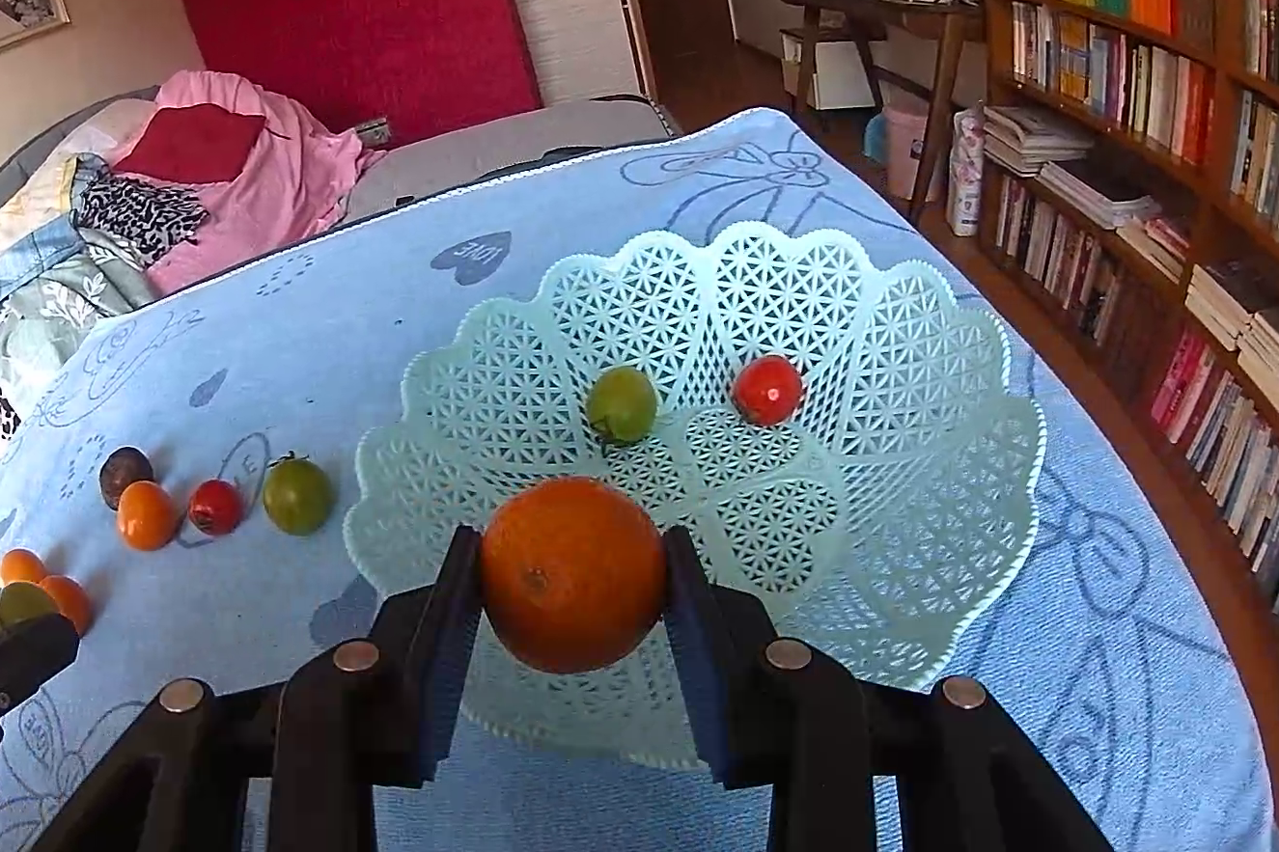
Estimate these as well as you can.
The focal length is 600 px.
Looking at the small green tomato at (621,403), how wide is it?
0.029 m.

Of the small red tomato at (767,389) and the pale mint lattice plastic basket, which is a longer way from the camera?
The small red tomato.

Which has more distance from the camera: the small green tomato at (621,403) or the round orange fruit?
The small green tomato.

